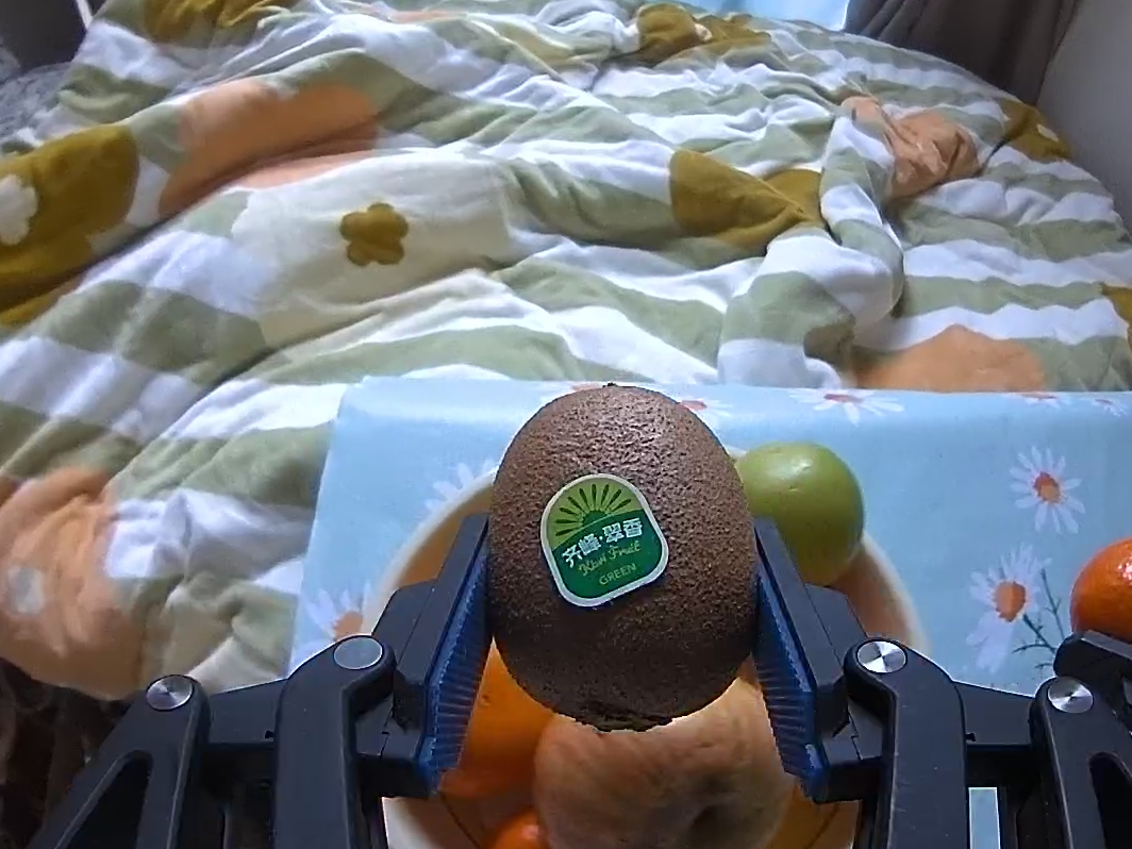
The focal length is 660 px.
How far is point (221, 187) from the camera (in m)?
0.585
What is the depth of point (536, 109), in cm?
74.0
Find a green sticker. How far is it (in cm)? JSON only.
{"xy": [605, 546], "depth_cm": 9.6}
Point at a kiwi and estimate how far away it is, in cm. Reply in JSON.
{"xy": [612, 642], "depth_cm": 9.2}
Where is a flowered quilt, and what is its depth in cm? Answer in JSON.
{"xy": [186, 219], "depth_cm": 53.8}
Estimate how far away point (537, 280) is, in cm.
59.8
